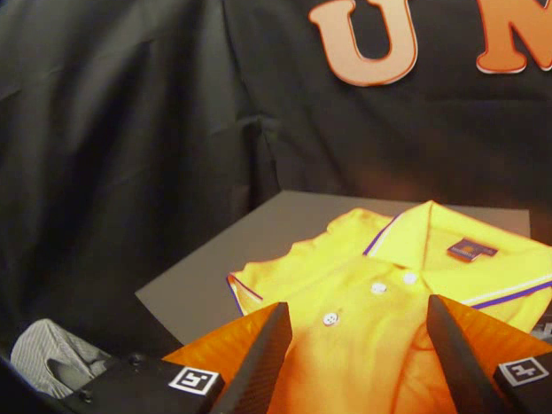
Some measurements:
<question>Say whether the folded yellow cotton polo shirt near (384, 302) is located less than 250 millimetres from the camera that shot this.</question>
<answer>yes</answer>
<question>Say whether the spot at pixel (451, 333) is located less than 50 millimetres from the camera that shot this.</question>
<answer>no</answer>
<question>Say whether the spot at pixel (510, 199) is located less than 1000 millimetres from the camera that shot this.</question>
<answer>yes</answer>
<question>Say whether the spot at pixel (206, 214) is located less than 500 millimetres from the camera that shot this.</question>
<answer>no</answer>
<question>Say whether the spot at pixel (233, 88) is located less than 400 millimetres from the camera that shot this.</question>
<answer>no</answer>
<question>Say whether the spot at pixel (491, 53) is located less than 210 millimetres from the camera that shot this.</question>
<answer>no</answer>
